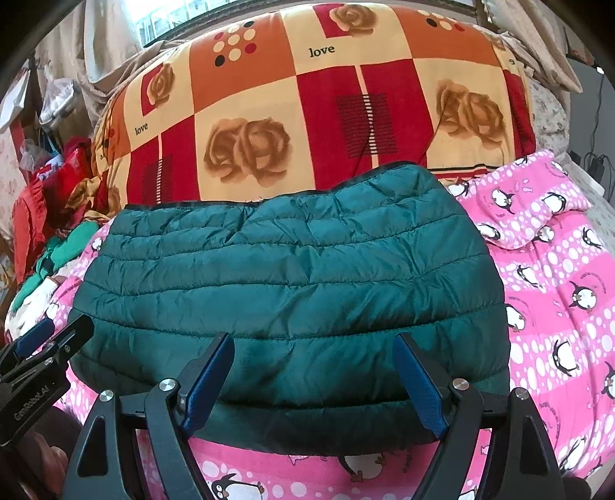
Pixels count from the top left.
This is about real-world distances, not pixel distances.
Operator: Tell me how far it is between the spot at pixel (194, 411) and the spot at pixel (201, 193).
Robot: About 51.4 cm.
Operator: Is it more than 20 cm from the camera to the spot at pixel (314, 453)? Yes or no?
Robot: No.
Operator: please estimate depth for the spot at pixel (194, 411)
Robot: About 6.3 cm.
Operator: So how far away from us is the spot at pixel (201, 193) in this picture?
Robot: About 47.6 cm.
Operator: In three-dimensional space, how far apart are the spot at pixel (431, 184) and the spot at pixel (314, 453)?
Robot: About 26.1 cm.
Operator: Who's closer to the camera, the spot at pixel (299, 439) or the spot at pixel (317, 284)?
Robot: The spot at pixel (299, 439).
Operator: Work out how far the spot at pixel (317, 284) is from the spot at pixel (299, 439).
Robot: About 10.5 cm.
Operator: How far back from the lens is the spot at pixel (469, 205)?
Robot: About 35.7 cm.
